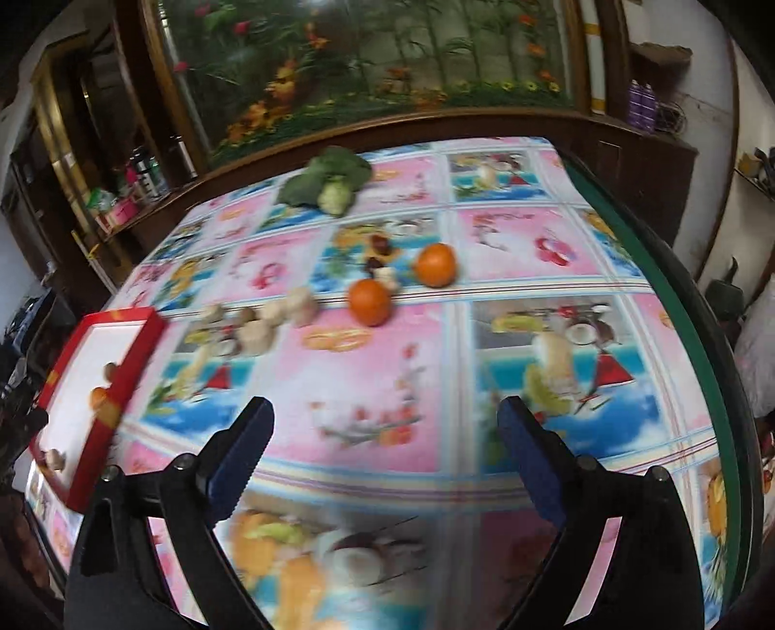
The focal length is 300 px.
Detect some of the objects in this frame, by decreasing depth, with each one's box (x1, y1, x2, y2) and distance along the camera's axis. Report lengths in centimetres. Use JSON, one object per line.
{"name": "green leafy vegetable", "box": [277, 171, 325, 206], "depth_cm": 36.2}
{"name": "green leafy vegetable", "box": [320, 146, 372, 191], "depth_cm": 35.9}
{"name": "green leafy vegetable", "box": [317, 176, 355, 218], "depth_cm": 34.2}
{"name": "brown nut", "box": [370, 234, 392, 256], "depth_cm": 27.2}
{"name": "brown nut", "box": [364, 257, 385, 278], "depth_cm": 24.7}
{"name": "brown nut", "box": [237, 307, 257, 325], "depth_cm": 23.3}
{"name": "beige mushroom", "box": [285, 286, 319, 327], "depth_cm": 22.0}
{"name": "orange fruit", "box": [414, 243, 457, 288], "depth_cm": 21.6}
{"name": "beige mushroom", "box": [237, 320, 275, 356], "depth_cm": 21.6}
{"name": "orange fruit", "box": [348, 279, 392, 327], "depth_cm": 20.2}

